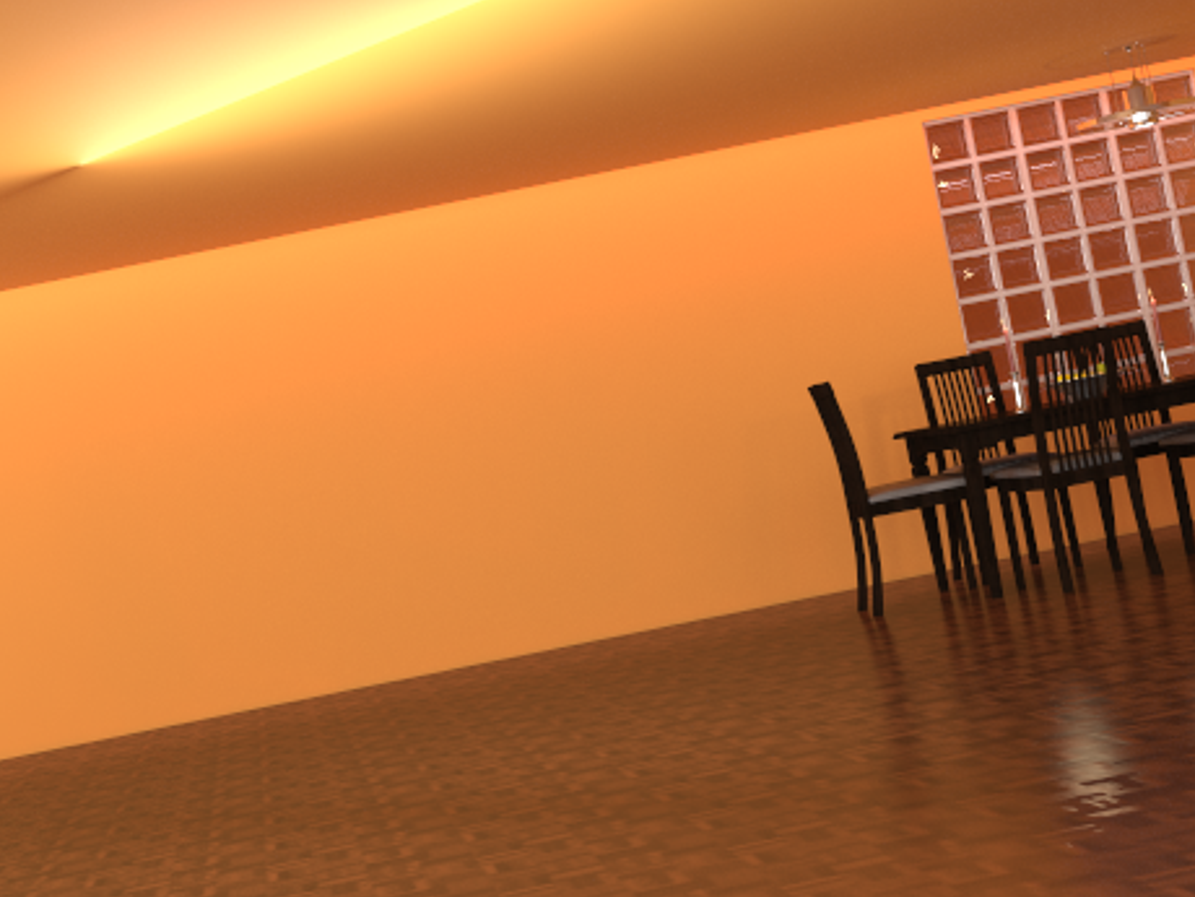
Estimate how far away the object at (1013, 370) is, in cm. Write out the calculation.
Edge pixels: (1006, 340), (1018, 411)
Real size: about 23.9 cm
Size in the image = sqrt((1018 - 1006)^2 + (411 - 340)^2) = 72 px
Focal length: about 2300 px
Distance = focal length * real size / size in the image = 2300 * 23.9 / 72 = 763.5 cm
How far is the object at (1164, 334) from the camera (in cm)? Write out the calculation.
Edge pixels: (1165, 308), (1165, 379)
Real size: about 24.2 cm
Size in the image = 379 - 308 = 71 px
Distance = focal length * real size / size in the image = 2300 * 24.2 / 71 = 783.9 cm
